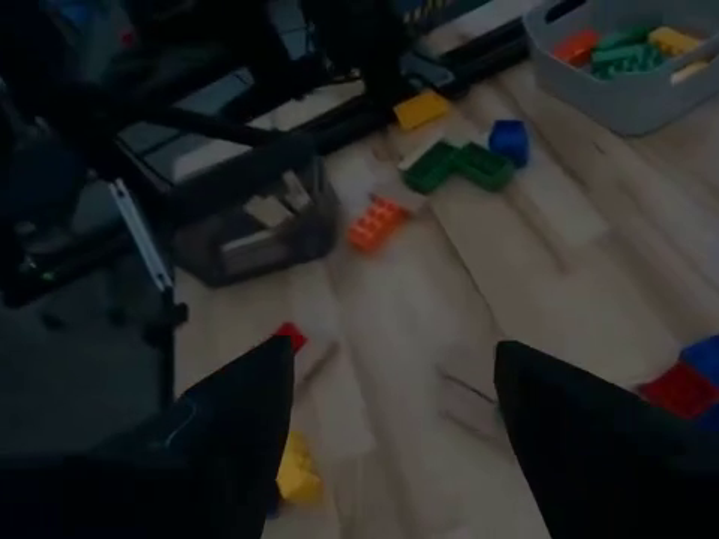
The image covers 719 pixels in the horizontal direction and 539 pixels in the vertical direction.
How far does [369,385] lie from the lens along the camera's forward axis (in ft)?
1.46

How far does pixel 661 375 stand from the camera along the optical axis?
0.34 m

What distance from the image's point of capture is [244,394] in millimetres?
74

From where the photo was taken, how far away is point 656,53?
1.729ft

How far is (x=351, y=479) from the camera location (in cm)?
39.7

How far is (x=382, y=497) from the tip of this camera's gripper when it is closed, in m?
0.32

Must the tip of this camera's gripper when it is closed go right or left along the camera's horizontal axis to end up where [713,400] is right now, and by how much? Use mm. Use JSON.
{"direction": "right", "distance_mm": 226}

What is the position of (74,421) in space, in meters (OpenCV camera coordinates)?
(-0.977, 0.520, 1.637)

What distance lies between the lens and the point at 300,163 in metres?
0.58

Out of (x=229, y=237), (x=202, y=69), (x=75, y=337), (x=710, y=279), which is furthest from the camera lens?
(x=75, y=337)

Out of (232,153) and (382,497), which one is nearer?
(382,497)

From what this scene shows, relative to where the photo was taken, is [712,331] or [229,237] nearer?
[712,331]

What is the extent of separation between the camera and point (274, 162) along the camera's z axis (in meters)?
0.60

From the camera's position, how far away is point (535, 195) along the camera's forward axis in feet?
1.67

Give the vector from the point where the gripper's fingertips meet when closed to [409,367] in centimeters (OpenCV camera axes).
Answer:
(3.6, 6.9, 33.0)

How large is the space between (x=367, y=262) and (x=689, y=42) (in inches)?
16.09

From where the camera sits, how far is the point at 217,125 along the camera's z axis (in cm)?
62.0

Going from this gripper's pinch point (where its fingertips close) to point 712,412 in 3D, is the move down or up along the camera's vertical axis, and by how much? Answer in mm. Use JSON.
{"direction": "down", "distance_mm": 75}

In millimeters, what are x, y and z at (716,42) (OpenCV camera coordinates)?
(330, -210, 449)

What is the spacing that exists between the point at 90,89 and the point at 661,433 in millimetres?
632

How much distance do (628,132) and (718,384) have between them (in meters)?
0.28

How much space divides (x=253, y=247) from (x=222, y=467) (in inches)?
19.93

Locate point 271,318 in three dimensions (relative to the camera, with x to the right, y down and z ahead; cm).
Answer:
(-9.6, 5.3, 53.4)

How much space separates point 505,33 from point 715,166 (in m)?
0.34

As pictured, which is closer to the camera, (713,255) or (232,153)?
(713,255)

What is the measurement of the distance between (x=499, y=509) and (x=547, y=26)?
21.43 inches

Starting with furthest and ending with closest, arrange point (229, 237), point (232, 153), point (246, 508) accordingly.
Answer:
1. point (232, 153)
2. point (229, 237)
3. point (246, 508)
